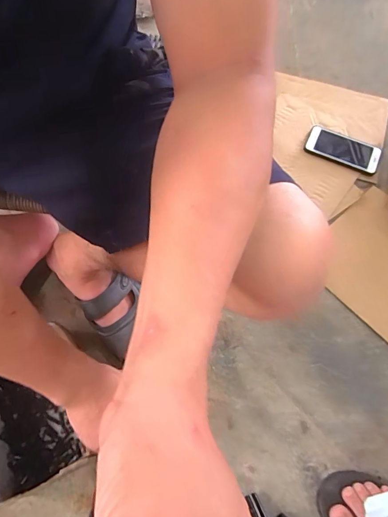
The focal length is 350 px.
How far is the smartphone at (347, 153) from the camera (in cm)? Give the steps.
Opposite edges: (306, 137), (378, 163)
True size across the line of sight ≈ 16.9 cm
Size in the image = sqrt((378 - 306)^2 + (163 - 137)^2) = 77 px
Depth = focal length * true size / size in the image = 350 * 16.9 / 77 = 76.8 cm
